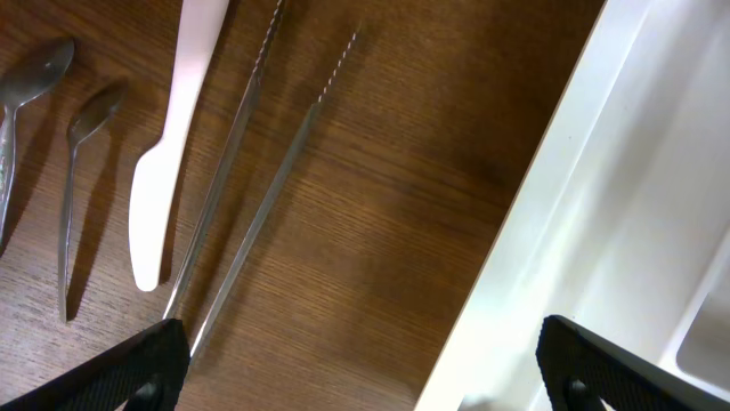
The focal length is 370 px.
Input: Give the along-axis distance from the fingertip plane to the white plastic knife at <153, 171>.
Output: 112 millimetres
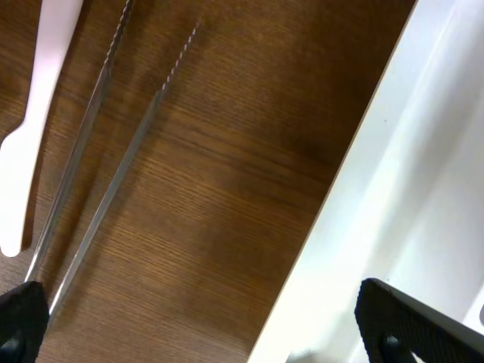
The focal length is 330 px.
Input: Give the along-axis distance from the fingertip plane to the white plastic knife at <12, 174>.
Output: 107 millimetres
